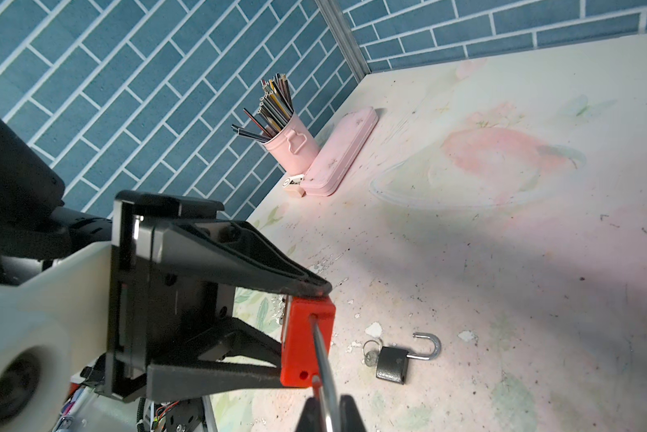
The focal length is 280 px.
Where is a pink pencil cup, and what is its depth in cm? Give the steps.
Position in the image: (293, 148)
Opposite edges: (278, 161), (310, 134)
Apparent span = sqrt((310 - 278)**2 + (161 - 134)**2) = 42 px
Physical span ~ 8.5 cm
Distance = focal length * physical span / apparent span = 280 * 8.5 / 42 = 56.7 cm
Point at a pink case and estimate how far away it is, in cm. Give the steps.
Position in the image: (334, 160)
Opposite edges: (311, 194), (369, 106)
Apparent span = sqrt((369 - 311)**2 + (194 - 106)**2) = 105 px
Physical span ~ 20.8 cm
Distance = focal length * physical span / apparent span = 280 * 20.8 / 105 = 55.5 cm
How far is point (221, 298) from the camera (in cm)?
17.9
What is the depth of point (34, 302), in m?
0.09
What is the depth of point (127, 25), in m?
0.52
